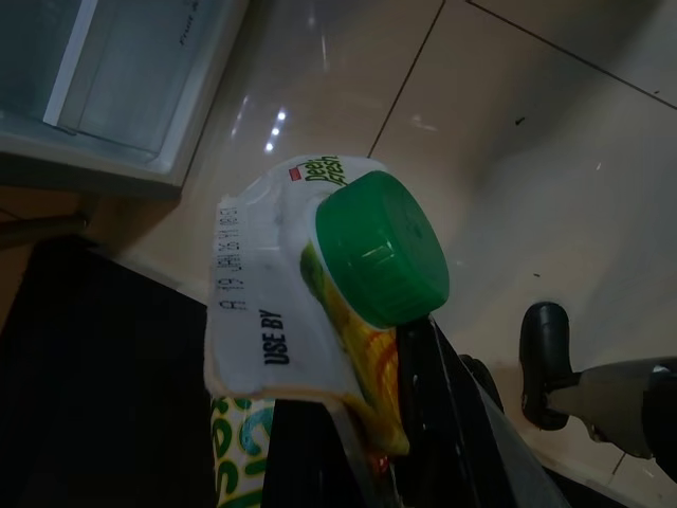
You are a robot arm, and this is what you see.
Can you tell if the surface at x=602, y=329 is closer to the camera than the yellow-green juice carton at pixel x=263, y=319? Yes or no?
no
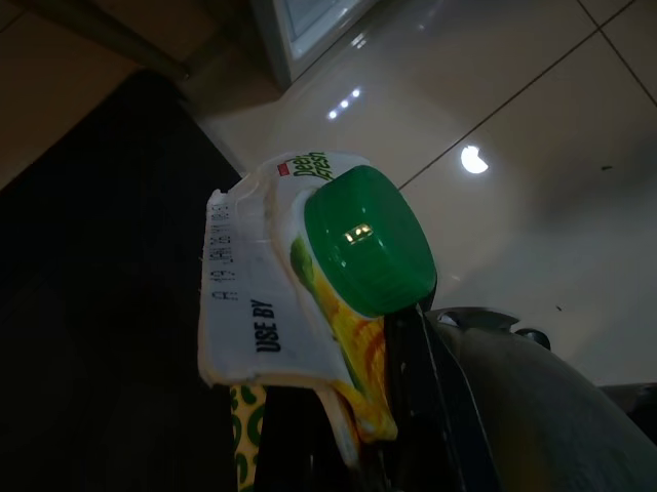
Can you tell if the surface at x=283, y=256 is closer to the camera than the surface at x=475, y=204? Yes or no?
yes
